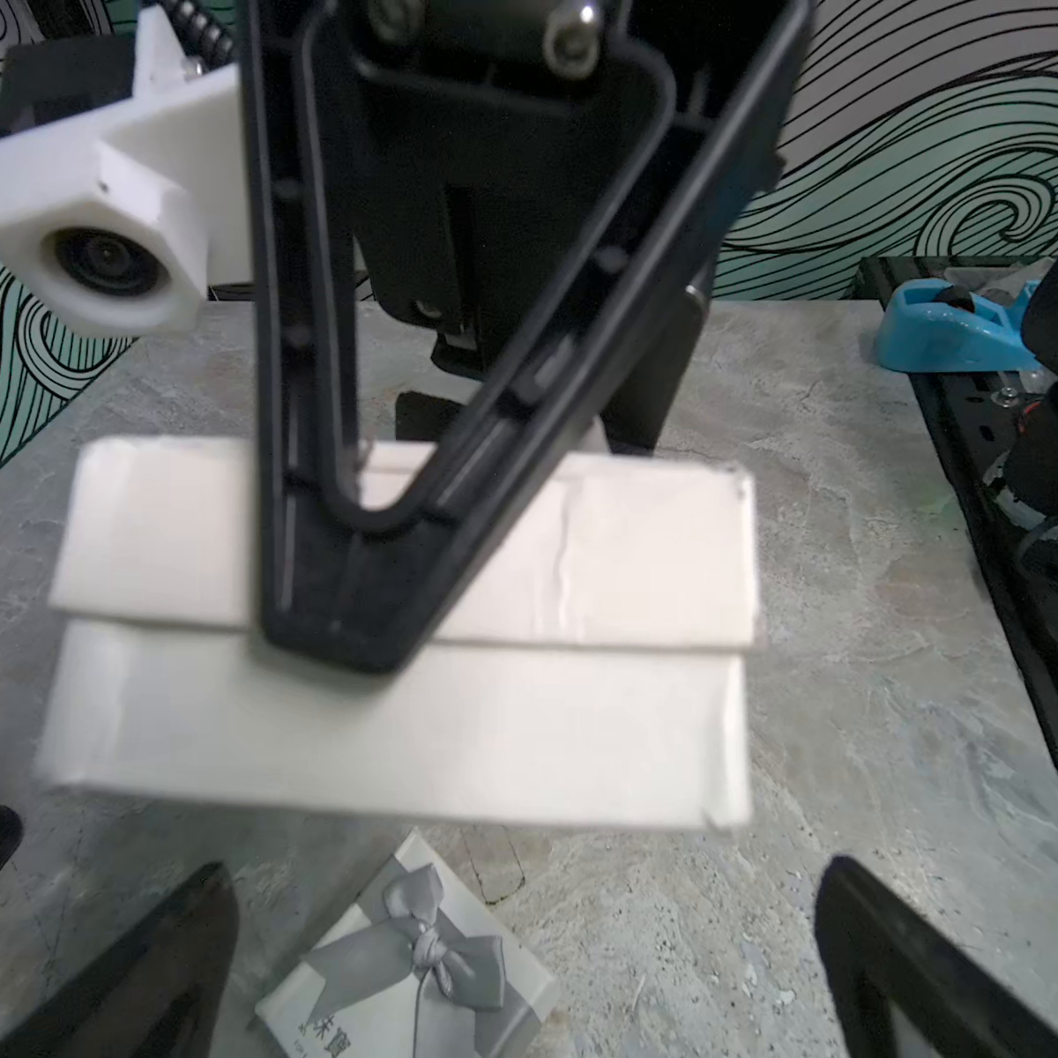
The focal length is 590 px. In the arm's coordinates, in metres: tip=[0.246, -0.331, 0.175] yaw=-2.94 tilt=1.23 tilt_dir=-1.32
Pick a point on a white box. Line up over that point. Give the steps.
White box: pixel (398, 733)
Spot straight below the gripper: (526, 875)
Error right in the image ≈ -0.005 m
Error up in the image ≈ -0.002 m
Image right, in the arm's axes = (cos(yaw), sin(yaw)) = (cos(-2.94), sin(-2.94)) = (-0.980, -0.200)
Image up, in the arm's axes = (-sin(yaw), cos(yaw)) = (0.200, -0.980)
Move = error right × image right + error up × image up = -0.005 × (-0.980, -0.200) + (-0.002) × (0.200, -0.980) = (0.004, 0.003) m
Target = tip + move = (0.246, -0.331) + (0.004, 0.003) = (0.250, -0.328) m
Length of the move = √(0.004² + 0.003²) = 0.005 m
Already lined up (within 0.02 m)? 0.005 < 0.02, so yes
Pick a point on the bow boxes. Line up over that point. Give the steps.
Bow boxes: pixel (415, 963)
Spot straight below the gripper: (526, 875)
Error right in the image ≈ -0.056 m
Error up in the image ≈ 0.011 m, ignoring height (the point only appears below the landing spot because of the viewpoint)
Image right, in the arm's axes = (cos(yaw), sin(yaw)) = (cos(-2.94), sin(-2.94)) = (-0.980, -0.200)
Image up, in the arm's axes = (-sin(yaw), cos(yaw)) = (0.200, -0.980)
Move = error right × image right + error up × image up = -0.056 × (-0.980, -0.200) + 0.011 × (0.200, -0.980) = (0.057, 0.000) m
Target = tip + move = (0.246, -0.331) + (0.057, 0.000) = (0.303, -0.331) m
Length of the move = √(0.057² + 0.000²) = 0.057 m
Already lined up (within 0.02 m)? 0.057 ≥ 0.02, so no
